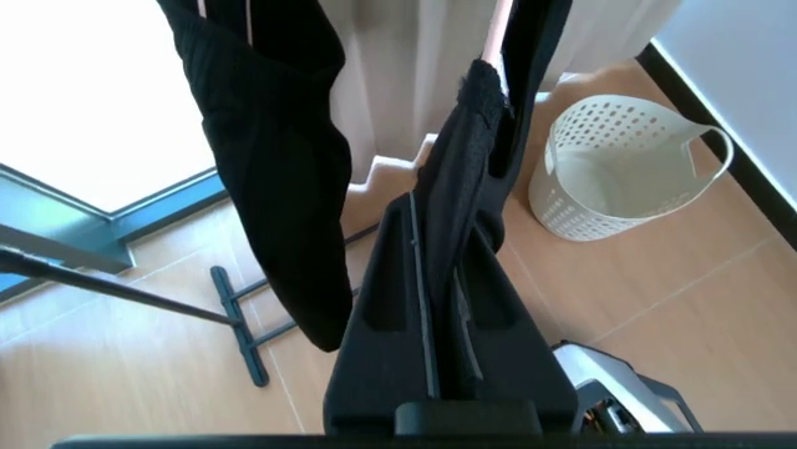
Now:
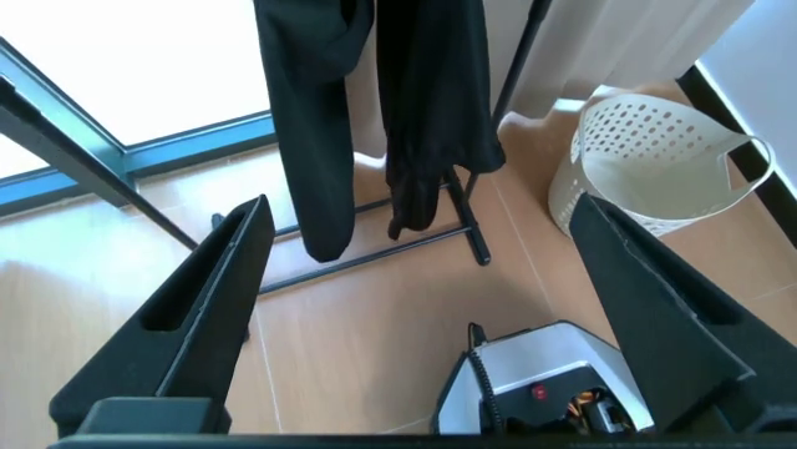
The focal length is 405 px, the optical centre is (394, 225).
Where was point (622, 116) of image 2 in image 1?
[588, 114]
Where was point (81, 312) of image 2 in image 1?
[102, 383]
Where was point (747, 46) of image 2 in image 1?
[698, 22]
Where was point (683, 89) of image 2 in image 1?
[642, 65]
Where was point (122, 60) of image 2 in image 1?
[95, 141]
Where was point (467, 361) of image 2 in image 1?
hidden
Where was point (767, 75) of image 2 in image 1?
[719, 49]
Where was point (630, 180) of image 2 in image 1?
[604, 165]
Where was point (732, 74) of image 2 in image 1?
[687, 48]
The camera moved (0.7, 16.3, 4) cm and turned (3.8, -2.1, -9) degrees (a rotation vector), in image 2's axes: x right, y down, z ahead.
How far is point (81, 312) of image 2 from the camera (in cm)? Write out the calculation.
Match in image 1: (102, 383)
Lens distortion: small
Corrected for the turn = (102, 383) rotated by (-3.8, 2.1, 9) degrees = (94, 363)
Disparity in y = 363 − 312 = 51 px
Pixels from centre = 363 − 225 = 138 px
Depth = (focal length × move down − pixels from centre × move ahead) / disparity = (405 × 16.3 − 138 × 4) / 51 = (6601.5 − 552) / 51 = 6049.5 / 51 = 118.6 cm
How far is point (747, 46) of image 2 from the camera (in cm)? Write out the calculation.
Match in image 1: (698, 22)
Lens distortion: small
Corrected for the turn = (698, 22) rotated by (-3.8, 2.1, 9) degrees = (740, 100)
Disparity in y = 100 − 46 = 54 px
Pixels from centre = 100 − 225 = -125 px
Depth = (focal length × move down − pixels from centre × move ahead) / disparity = (405 × 16.3 − (-125) × 4) / 54 = (6601.5 − (-500)) / 54 = 7101.5 / 54 = 131.5 cm
